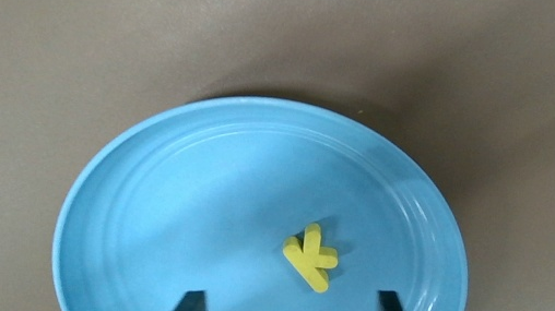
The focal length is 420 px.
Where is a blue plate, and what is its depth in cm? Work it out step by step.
Position in the image: (189, 204)
Edge pixels: (54, 252), (463, 252)
Size in the image = 463 − 54 = 409 px
Physical size ≈ 18.8 cm
Distance = focal length × physical size ÷ size in the image = 420 × 18.8 ÷ 409 = 19.3 cm
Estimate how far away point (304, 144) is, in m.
0.193
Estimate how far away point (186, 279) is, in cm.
22.2
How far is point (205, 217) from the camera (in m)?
0.211
